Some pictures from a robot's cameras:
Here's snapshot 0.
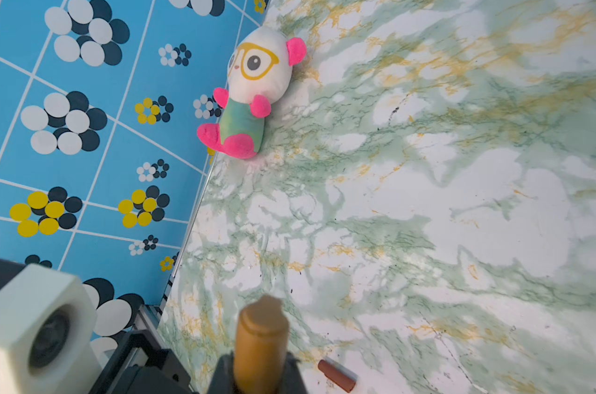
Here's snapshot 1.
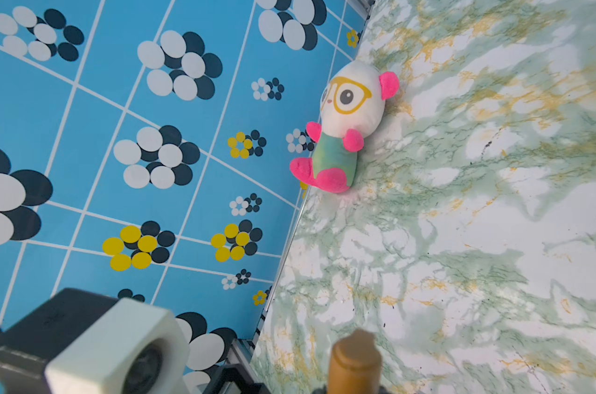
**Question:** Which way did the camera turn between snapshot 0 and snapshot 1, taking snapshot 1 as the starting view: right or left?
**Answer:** right

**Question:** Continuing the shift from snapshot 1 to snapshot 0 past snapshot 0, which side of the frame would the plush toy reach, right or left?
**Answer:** left

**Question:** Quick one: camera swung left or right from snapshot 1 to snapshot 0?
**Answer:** right

